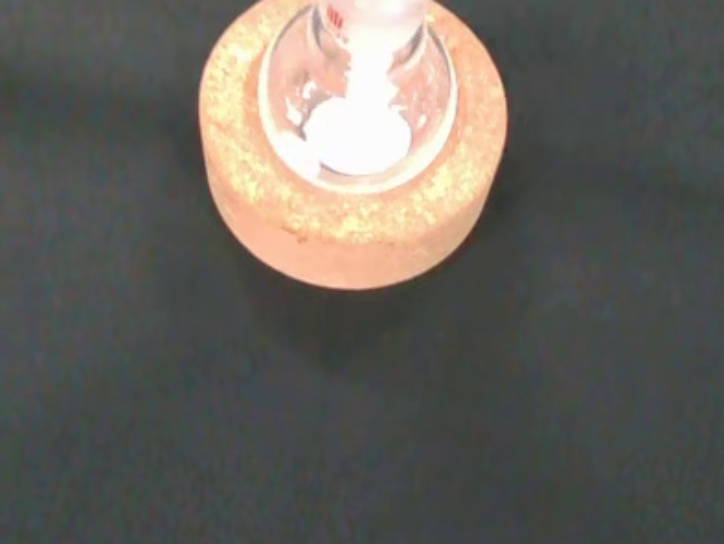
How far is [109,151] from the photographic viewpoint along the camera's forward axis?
309 millimetres

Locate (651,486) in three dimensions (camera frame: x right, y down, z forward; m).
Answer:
(0.074, 0.055, 0.283)

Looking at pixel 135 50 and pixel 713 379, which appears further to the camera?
pixel 135 50

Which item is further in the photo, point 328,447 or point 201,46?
point 201,46

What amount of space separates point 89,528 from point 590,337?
0.448 ft

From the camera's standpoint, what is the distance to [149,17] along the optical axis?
326 millimetres

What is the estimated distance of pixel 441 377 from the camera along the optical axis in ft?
0.953

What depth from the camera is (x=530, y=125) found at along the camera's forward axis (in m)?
0.322

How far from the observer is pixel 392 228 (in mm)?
276

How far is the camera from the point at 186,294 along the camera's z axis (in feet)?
0.965

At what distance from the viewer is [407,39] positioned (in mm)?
252

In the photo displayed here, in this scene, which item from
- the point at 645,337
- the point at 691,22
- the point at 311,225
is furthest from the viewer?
the point at 691,22

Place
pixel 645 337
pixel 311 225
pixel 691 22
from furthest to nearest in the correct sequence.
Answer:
pixel 691 22, pixel 645 337, pixel 311 225

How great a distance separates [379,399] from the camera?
0.287m

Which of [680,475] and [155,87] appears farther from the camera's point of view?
[155,87]

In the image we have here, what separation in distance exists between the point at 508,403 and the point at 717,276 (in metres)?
0.071

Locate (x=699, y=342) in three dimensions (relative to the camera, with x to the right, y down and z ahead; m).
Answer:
(0.090, 0.019, 0.299)

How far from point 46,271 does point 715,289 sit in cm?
17.9

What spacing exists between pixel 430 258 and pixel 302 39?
2.61 inches

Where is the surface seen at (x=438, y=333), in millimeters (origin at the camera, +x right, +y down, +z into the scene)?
(20, 16, 295)

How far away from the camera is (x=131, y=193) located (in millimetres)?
304

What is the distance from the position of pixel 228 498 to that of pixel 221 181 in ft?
0.258
